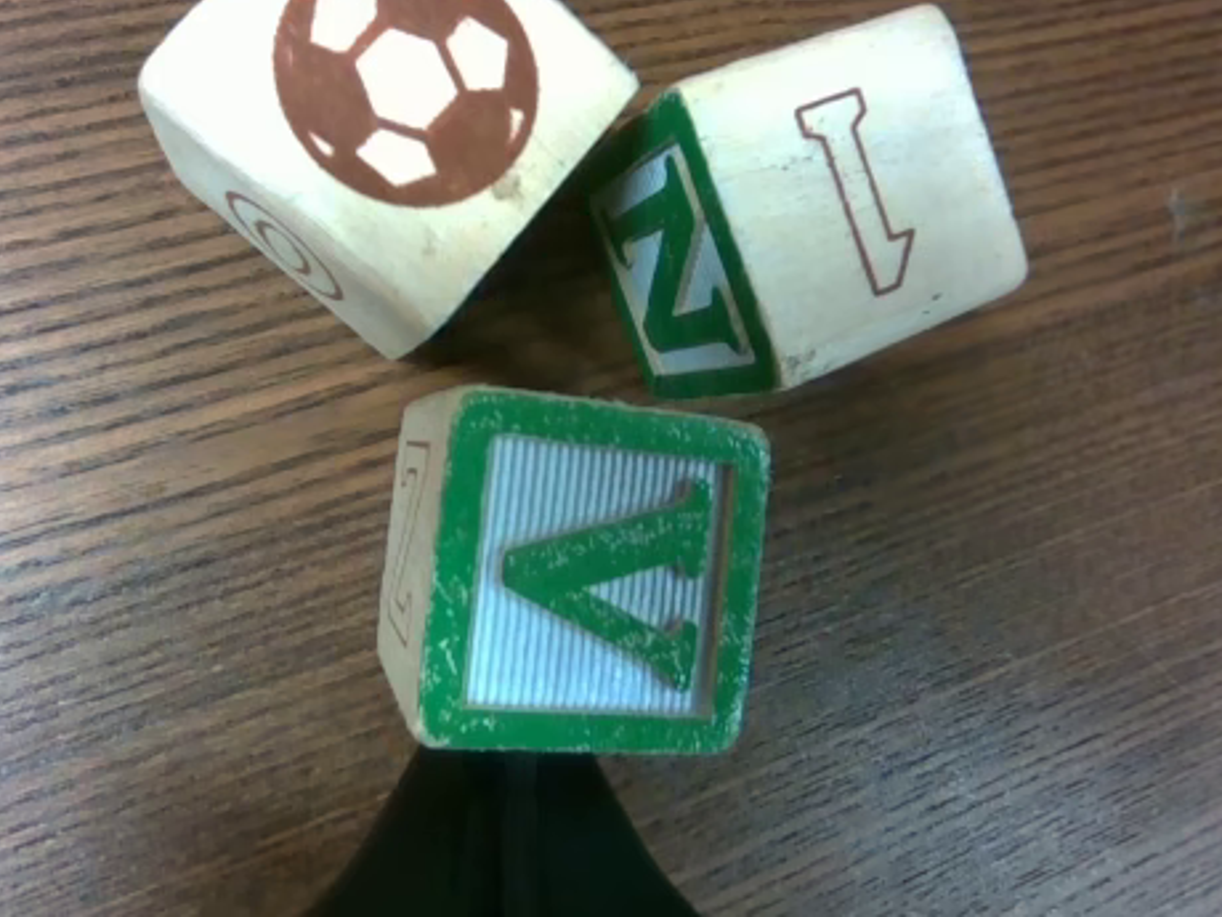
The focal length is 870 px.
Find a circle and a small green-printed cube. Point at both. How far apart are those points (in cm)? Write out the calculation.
Circle: pixel (407, 75), depth ≈ 7.1 cm
Small green-printed cube: pixel (577, 506), depth ≈ 7.4 cm
Offset in the image plane ≈ 3.8 cm
Depth offset = 7.4 - 7.1 = 0.3 cm
Distance = sqrt(offset in the image plane^2 + depth offset^2) = sqrt(3.8^2 + 0.3^2) = 3.8 cm
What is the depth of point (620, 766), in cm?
10.7
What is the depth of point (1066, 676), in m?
0.12
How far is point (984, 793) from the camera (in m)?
0.12
